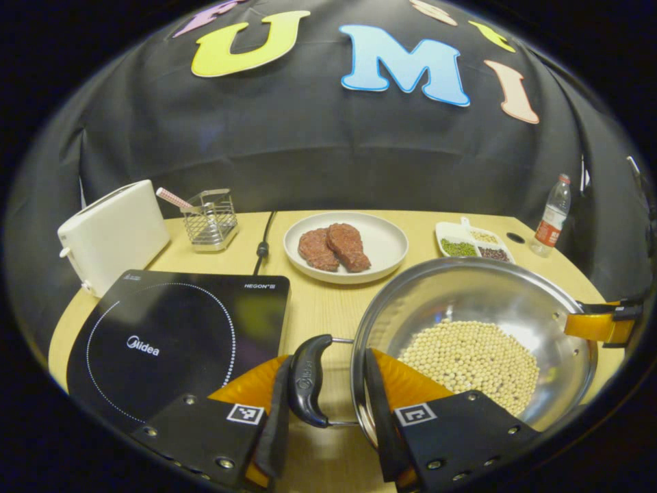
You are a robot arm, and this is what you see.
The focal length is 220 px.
lens-to-surface at column 348, row 223 distance (millimetres)	461
the surface at column 226, row 143 depth (millimetres)	463
the surface at column 283, row 277 depth value (millimetres)	253
distance from camera to the surface at column 354, row 324 (millimetres)	250
camera-to-surface at column 280, row 255 distance (millimetres)	396
closer to viewer the surface at column 168, row 226 vs the surface at column 453, row 110	surface at column 453, row 110
distance from the surface at column 453, row 110 to the surface at column 348, row 223 (millimetres)	478
